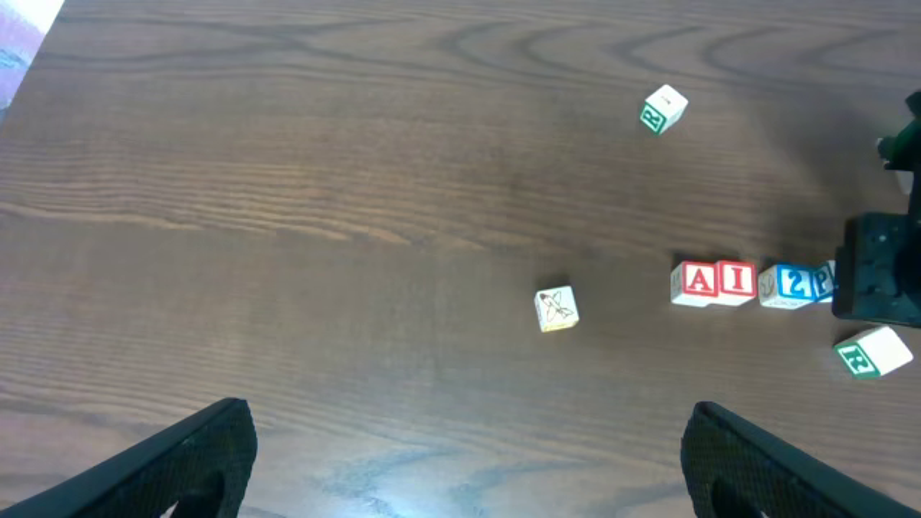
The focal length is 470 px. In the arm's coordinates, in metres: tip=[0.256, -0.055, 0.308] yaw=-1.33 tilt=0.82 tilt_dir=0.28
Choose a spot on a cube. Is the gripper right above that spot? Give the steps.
Cube: pixel (874, 353)
Spot straight below the gripper: (480, 434)
Offset right in the image ≈ 0.311 m
Offset up in the image ≈ 0.060 m
Image right, in the arm's axes = (cos(yaw), sin(yaw)) = (cos(-1.33), sin(-1.33)) = (0.238, -0.971)
Image up, in the arm's axes = (-sin(yaw), cos(yaw)) = (0.971, 0.238)
Move = offset right * image right + offset up * image up = 0.311 * (0.238, -0.971) + 0.060 * (0.971, 0.238) = (0.132, -0.288) m
Target = tip + move = (0.256, -0.055) + (0.132, -0.288) = (0.388, -0.343) m
Length of the move = sqrt(0.132^2 + (-0.288)^2) = 0.317 m
Lined up (within 0.02 m)? 0.317 >= 0.02, so no
